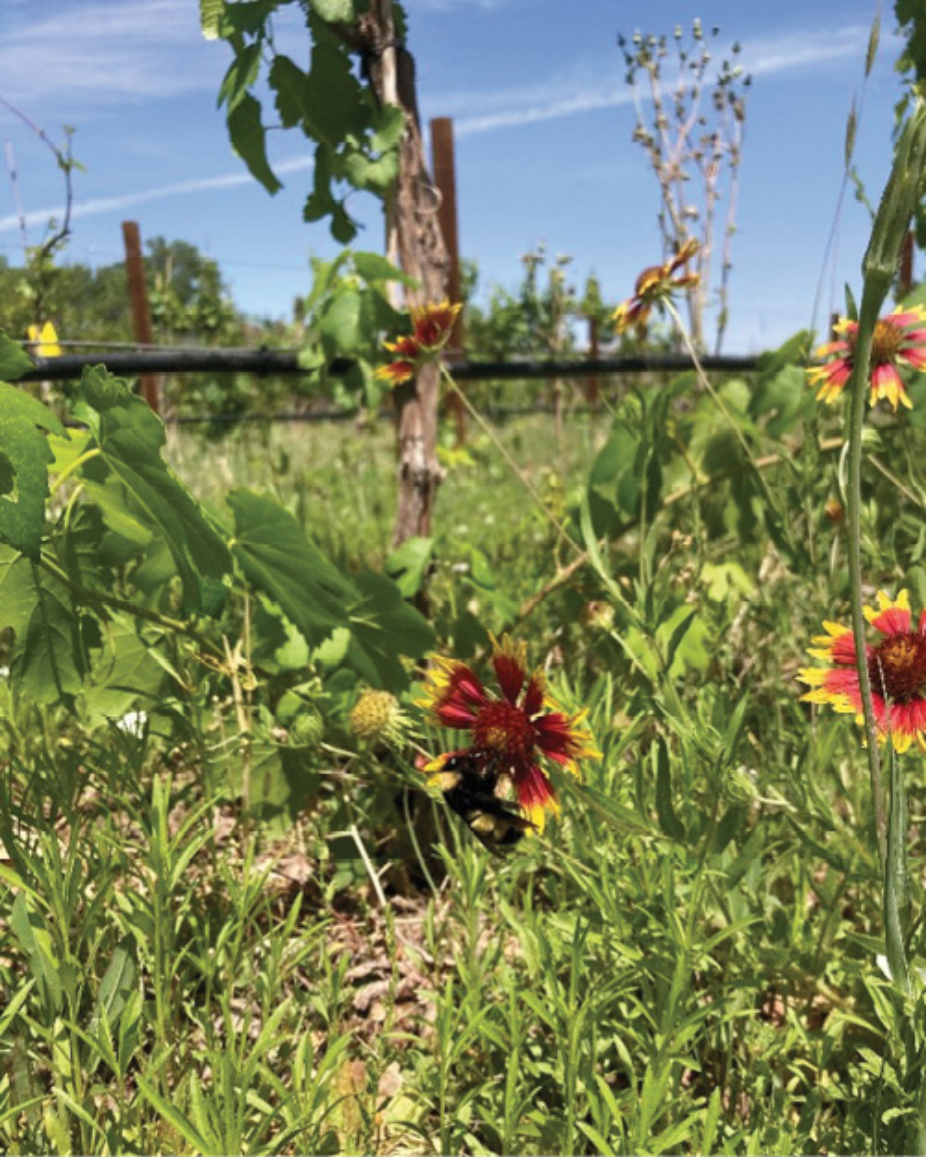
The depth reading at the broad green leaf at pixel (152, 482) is 705 mm.
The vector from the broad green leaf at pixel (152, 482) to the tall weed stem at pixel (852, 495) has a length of 295 mm.
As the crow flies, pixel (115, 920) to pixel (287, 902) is 141 mm.
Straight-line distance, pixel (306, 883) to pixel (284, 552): 191 mm.
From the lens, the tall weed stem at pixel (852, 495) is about 570 mm away.
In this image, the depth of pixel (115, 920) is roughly 735 mm.
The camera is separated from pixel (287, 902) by 860 mm.
